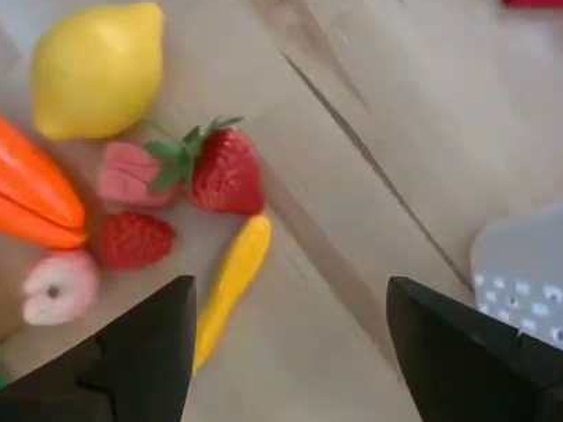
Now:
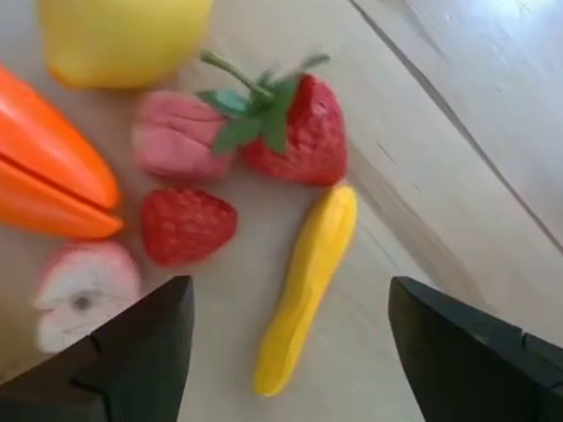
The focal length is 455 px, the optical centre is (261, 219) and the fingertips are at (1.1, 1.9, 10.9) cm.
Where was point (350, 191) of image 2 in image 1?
[265, 220]
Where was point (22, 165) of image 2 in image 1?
[19, 202]
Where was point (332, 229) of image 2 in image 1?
[248, 249]
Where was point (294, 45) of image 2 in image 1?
[238, 100]
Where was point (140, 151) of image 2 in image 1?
[101, 186]
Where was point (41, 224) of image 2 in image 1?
[29, 238]
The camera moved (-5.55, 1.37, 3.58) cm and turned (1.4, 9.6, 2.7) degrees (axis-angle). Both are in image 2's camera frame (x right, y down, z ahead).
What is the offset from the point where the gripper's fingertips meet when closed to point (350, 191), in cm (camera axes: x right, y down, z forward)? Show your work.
Same point in image 1: (265, 220)
Lens distortion: small
With the camera's turn undone = (265, 220) rotated by (-1.4, -9.6, -2.7) degrees = (188, 233)
Shift in x = 188 - 350 = -162 px
Pixels from centre = 188 - 261 = -73 px
Depth = (focal length × move right - pixels from centre × move ahead) / shift = (455 × (-5.55) - (-73) × 3.58) / (-162) = (-2525.25 - (-261.34)) / (-162) = -2263.91 / (-162) = 14.0 cm
Right of the camera = (x - centre x) × depth / focal length = (350 - 261) × 14.0 / 455 = 2.7 cm
Down from the camera = (y - centre y) × depth / focal length = (191 - 219) × 14.0 / 455 = -0.9 cm
Offset = (right, down, depth) - fingertips = (2.7, -0.9, 14.0) - (1.1, 1.9, 10.9) = (1.6, -2.8, 3.1) cm
Is that point where the fingertips would close? no
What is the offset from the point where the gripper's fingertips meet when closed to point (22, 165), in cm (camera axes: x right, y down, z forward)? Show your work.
Same point in image 1: (19, 202)
Lens distortion: small
With the camera's turn undone = (19, 202) rotated by (-1.4, -9.6, -2.7) degrees = (-90, 226)
Shift in x = -90 - 22 = -112 px
Pixels from centre = -90 - 261 = -351 px
Depth = (focal length × move right - pixels from centre × move ahead) / shift = (455 × (-5.55) - (-351) × 3.58) / (-112) = (-2525.25 - (-1256.58)) / (-112) = -1268.67 / (-112) = 11.3 cm
Right of the camera = (x - centre x) × depth / focal length = (22 - 261) × 11.3 / 455 = -5.9 cm
Down from the camera = (y - centre y) × depth / focal length = (165 - 219) × 11.3 / 455 = -1.3 cm
Offset = (right, down, depth) - fingertips = (-5.9, -1.3, 11.3) - (1.1, 1.9, 10.9) = (-7.0, -3.2, 0.4) cm
Is that point where the fingertips would close? no
